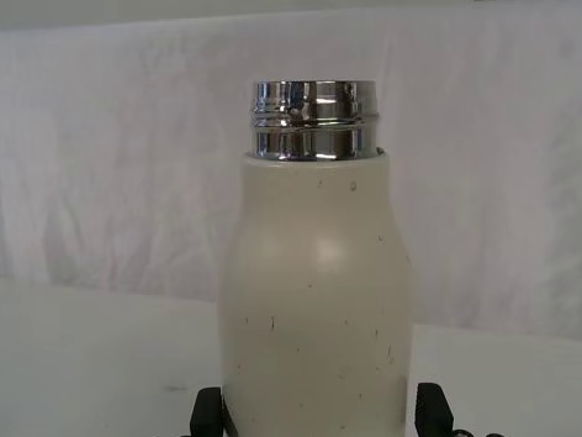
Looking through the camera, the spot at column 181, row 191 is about 593 millimeters away.
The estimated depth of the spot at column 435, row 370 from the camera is 389 millimeters.
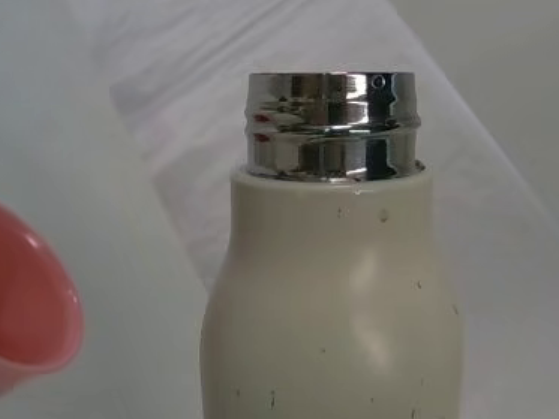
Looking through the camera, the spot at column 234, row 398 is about 136 millimeters away.
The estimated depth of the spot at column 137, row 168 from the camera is 604 millimeters.
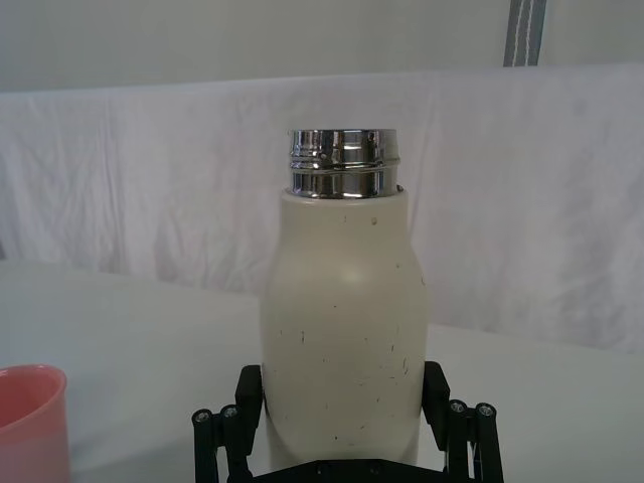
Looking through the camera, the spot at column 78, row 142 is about 702 millimeters away.
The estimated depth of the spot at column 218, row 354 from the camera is 422 millimeters.
